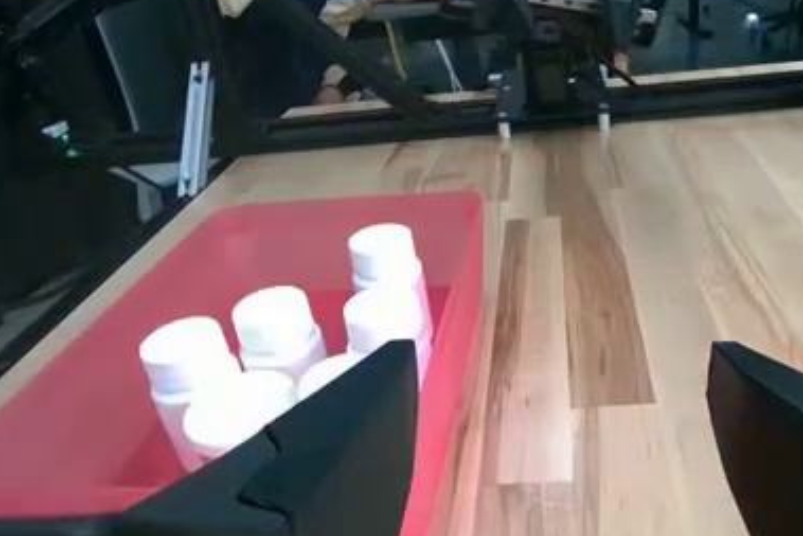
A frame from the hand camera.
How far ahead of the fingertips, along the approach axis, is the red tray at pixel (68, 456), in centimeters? 16.6 centimeters
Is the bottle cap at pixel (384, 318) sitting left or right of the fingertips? left
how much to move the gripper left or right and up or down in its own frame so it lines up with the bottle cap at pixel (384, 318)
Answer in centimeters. left by 6.7 centimeters / down by 8.6 centimeters
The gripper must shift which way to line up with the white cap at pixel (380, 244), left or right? left
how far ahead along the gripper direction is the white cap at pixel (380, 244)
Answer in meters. 0.239 meters
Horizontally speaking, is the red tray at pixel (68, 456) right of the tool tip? nope
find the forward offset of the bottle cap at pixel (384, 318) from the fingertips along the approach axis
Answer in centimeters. 18.8 centimeters
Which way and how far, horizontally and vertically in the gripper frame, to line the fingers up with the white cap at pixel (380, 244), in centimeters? left by 7.7 centimeters / down by 6.8 centimeters
